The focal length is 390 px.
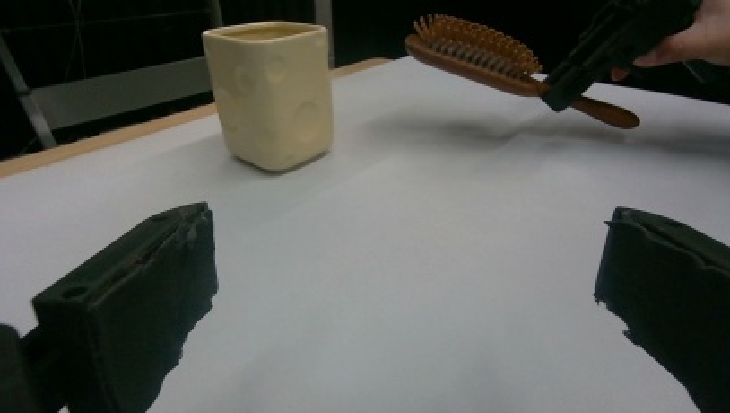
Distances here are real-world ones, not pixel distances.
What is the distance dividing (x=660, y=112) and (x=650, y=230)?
0.507 metres

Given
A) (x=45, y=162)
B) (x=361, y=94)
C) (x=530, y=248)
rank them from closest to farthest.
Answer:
(x=530, y=248) < (x=45, y=162) < (x=361, y=94)

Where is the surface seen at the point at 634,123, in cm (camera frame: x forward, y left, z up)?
(37.9, -26.6, 8.3)

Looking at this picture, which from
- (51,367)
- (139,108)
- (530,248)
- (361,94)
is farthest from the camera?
(139,108)

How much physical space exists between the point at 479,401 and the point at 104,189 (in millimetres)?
321

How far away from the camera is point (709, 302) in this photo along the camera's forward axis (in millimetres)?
64

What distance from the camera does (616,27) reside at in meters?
0.348

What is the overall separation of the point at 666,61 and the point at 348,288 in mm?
332

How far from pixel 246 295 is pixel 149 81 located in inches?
67.02

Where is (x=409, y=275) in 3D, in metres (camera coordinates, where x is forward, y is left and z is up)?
(0.234, -0.027, -0.041)

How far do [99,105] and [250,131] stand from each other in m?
1.553

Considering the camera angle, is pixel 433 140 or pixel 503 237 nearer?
pixel 503 237

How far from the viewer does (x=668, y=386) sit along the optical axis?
0.172m

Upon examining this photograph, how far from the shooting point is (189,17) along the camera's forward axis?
5.932 ft

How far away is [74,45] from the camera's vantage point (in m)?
1.545

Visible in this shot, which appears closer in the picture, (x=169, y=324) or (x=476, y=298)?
(x=169, y=324)

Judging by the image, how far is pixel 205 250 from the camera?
86 mm

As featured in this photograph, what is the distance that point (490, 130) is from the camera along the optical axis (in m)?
0.420

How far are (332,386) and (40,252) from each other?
0.218 m

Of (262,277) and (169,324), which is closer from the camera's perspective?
(169,324)

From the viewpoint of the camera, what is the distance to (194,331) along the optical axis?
20.0 centimetres

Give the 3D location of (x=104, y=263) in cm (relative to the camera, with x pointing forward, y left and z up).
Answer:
(6.4, 4.3, -0.9)

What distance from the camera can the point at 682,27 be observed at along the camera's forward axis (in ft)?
1.021
